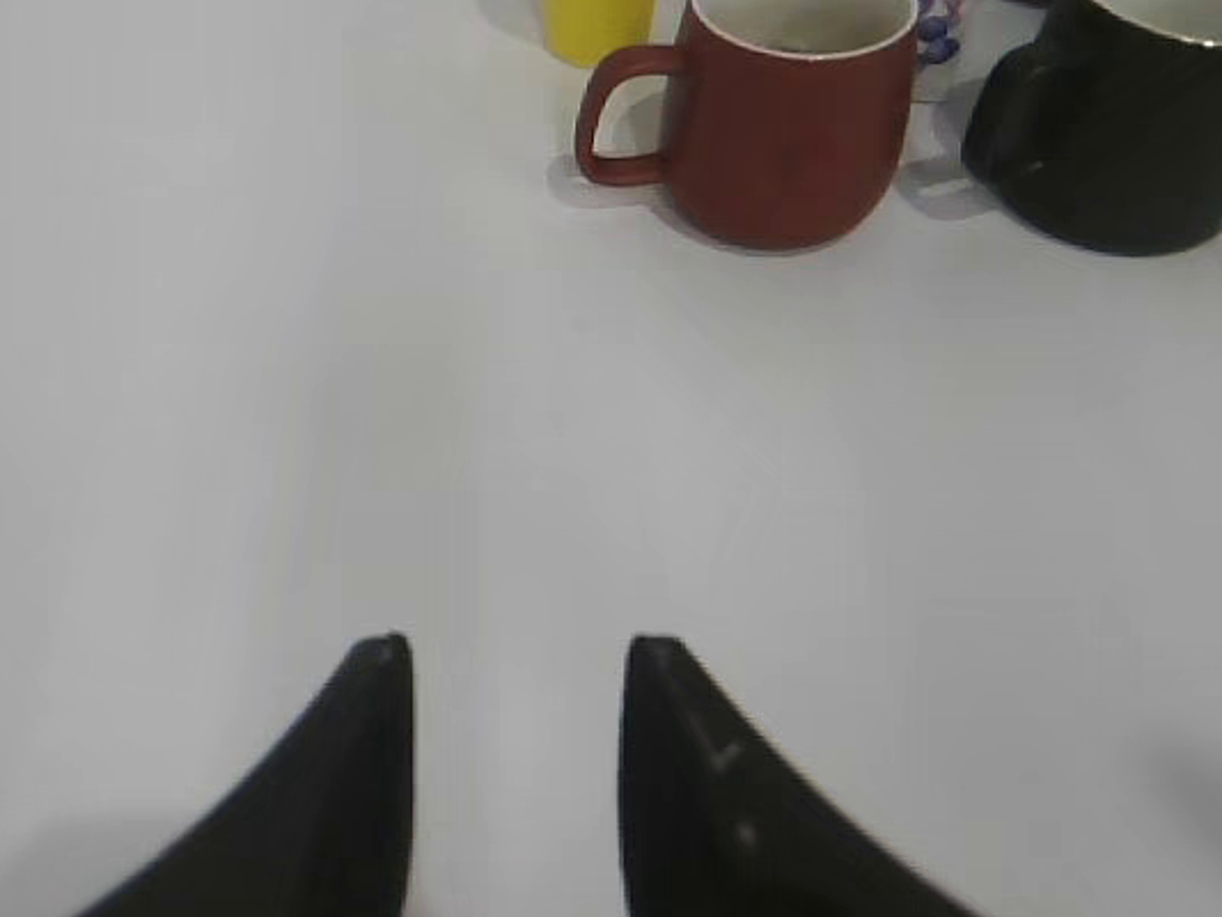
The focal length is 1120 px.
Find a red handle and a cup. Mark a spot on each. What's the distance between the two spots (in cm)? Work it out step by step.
Red handle: at (633, 63), depth: about 39.7 cm
Cup: at (792, 63), depth: about 36.0 cm
Difference in the image plane: about 4.7 cm
Depth difference = 39.7 - 36.0 = 3.7 cm
Distance = sqrt(difference in the image plane^2 + depth difference^2) = sqrt(4.7^2 + 3.7^2) = 6.0 cm
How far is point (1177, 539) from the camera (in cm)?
33.1
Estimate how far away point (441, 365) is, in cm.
38.8
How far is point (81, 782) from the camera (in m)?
0.291
